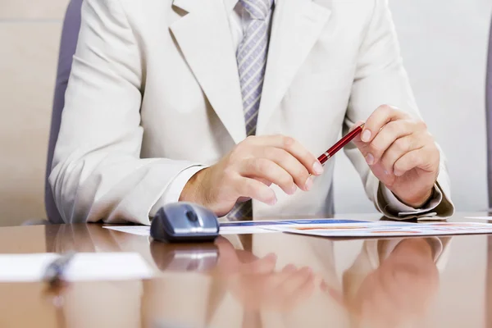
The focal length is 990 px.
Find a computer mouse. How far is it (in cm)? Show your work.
Location: (184, 223)
Edges: (152, 223), (219, 225)
Apparent span = √((219 - 152)² + (225 - 223)²) = 67 px
Physical span ≈ 6.5 cm
Depth = focal length × physical span / apparent span = 990 × 6.5 / 67 = 96.0 cm
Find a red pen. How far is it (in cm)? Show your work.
Location: (340, 144)
Edges: (320, 161), (363, 125)
Apparent span = √((363 - 320)² + (161 - 125)²) = 56 px
Physical span ≈ 6.9 cm
Depth = focal length × physical span / apparent span = 990 × 6.9 / 56 = 122.0 cm
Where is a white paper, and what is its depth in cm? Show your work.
Location: (241, 225)
Edges: (106, 228), (362, 220)
Apparent span = √((362 - 106)² + (228 - 220)²) = 256 px
Physical span ≈ 28.8 cm
Depth = focal length × physical span / apparent span = 990 × 28.8 / 256 = 111.4 cm
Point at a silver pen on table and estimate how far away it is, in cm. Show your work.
Location: (57, 268)
Edges: (47, 281), (73, 251)
Apparent span = √((73 - 47)² + (281 - 251)²) = 40 px
Physical span ≈ 3.1 cm
Depth = focal length × physical span / apparent span = 990 × 3.1 / 40 = 76.7 cm
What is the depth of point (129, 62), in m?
1.475
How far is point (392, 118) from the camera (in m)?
1.259
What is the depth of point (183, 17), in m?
1.488
